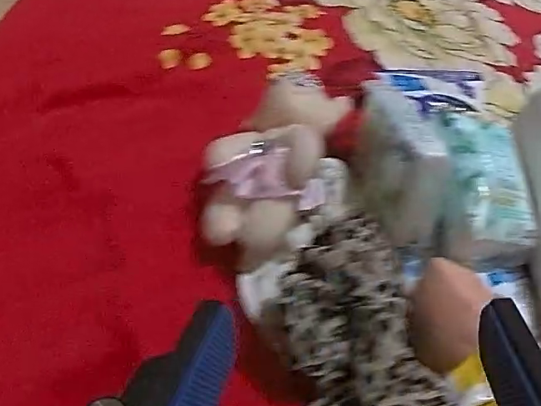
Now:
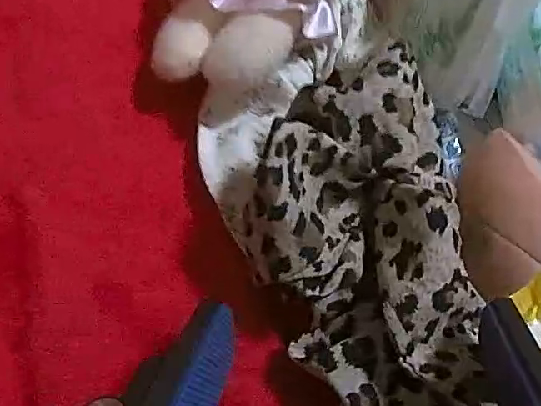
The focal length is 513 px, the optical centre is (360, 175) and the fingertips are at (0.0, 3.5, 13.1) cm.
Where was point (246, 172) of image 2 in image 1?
[271, 304]
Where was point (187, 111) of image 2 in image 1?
[229, 264]
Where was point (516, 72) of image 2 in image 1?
[451, 212]
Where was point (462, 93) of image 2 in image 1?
[411, 235]
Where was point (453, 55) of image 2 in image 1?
[399, 212]
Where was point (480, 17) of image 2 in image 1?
[409, 187]
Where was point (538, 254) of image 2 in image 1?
[468, 342]
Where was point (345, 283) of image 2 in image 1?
[336, 367]
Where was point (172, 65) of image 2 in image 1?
[215, 235]
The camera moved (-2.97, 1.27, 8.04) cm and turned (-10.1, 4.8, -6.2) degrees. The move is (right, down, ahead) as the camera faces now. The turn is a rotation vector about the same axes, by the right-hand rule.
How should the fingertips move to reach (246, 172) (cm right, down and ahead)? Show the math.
In image 1: (271, 304)
Lens distortion: too large to triangulate
Depth by eye ~ 14.7 cm
Right of the camera = (x - centre x) * depth / focal length = (246 - 360) * 14.7 / 513 = -3.3 cm
Down from the camera = (y - centre y) * depth / focal length = (172 - 175) * 14.7 / 513 = -0.1 cm
Offset = (right, down, depth) - fingertips = (-3.3, -0.1, 14.7) - (0.0, 3.5, 13.1) = (-3.3, -3.6, 1.6) cm
Is that point where the fingertips would close? no
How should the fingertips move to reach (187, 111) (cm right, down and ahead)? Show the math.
In image 1: (229, 264)
Lens distortion: too large to triangulate
Depth by eye ~ 16.1 cm
Right of the camera ~ -5.7 cm
Down from the camera ~ -2.1 cm
Offset = (right, down, depth) - fingertips = (-5.7, -2.1, 16.1) - (0.0, 3.5, 13.1) = (-5.7, -5.6, 3.0) cm
Is that point where the fingertips would close? no
